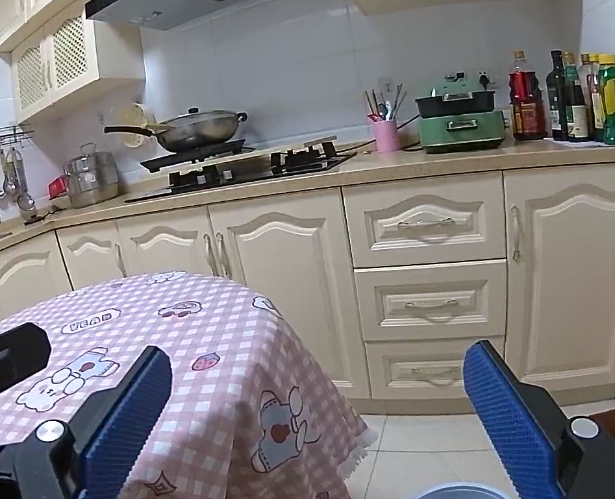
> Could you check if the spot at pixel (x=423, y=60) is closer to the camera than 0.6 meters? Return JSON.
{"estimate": false}
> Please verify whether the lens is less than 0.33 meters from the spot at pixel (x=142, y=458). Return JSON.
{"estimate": true}
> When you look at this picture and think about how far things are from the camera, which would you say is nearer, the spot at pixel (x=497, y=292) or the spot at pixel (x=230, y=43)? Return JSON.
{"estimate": "spot at pixel (x=497, y=292)"}
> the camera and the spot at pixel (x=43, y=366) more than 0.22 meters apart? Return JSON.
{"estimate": false}
